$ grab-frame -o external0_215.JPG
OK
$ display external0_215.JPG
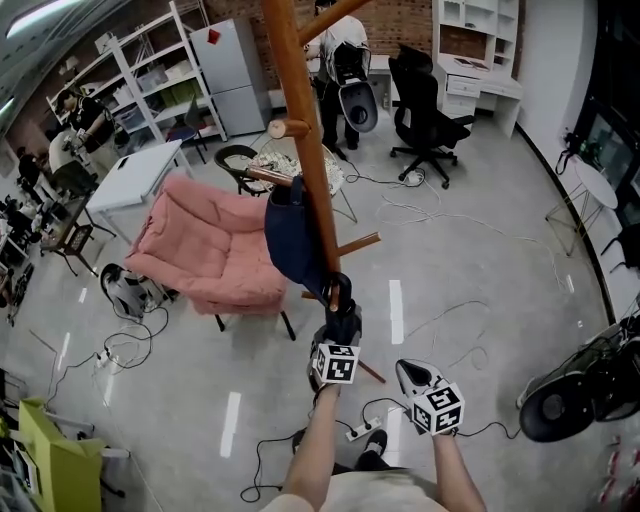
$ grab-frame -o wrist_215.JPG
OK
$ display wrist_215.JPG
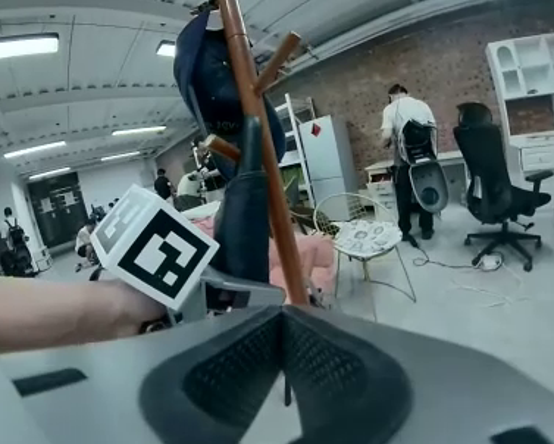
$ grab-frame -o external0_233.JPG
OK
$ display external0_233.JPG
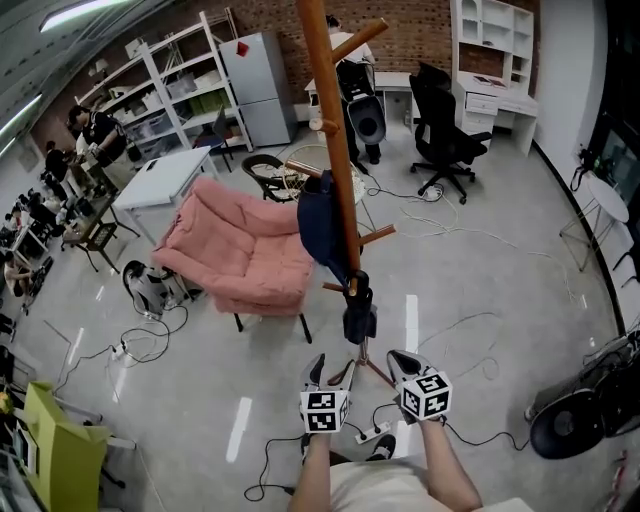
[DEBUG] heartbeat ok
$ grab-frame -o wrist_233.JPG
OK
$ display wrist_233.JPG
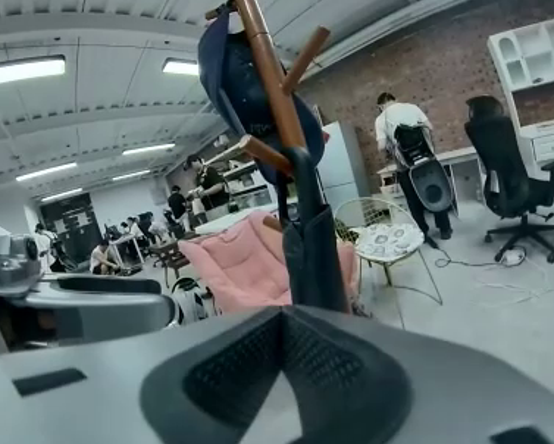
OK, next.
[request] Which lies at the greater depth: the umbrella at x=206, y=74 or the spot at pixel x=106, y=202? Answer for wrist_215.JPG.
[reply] The spot at pixel x=106, y=202
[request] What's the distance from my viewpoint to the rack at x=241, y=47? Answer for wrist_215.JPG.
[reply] ~0.25 m
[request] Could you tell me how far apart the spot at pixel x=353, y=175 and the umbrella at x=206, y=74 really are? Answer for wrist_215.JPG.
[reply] ~2.98 m
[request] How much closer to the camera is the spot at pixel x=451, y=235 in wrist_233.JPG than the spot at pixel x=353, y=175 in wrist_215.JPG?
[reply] 1.23 m
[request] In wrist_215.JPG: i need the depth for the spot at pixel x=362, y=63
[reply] ~2.45 m
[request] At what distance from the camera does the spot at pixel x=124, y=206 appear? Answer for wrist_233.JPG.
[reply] ~4.40 m
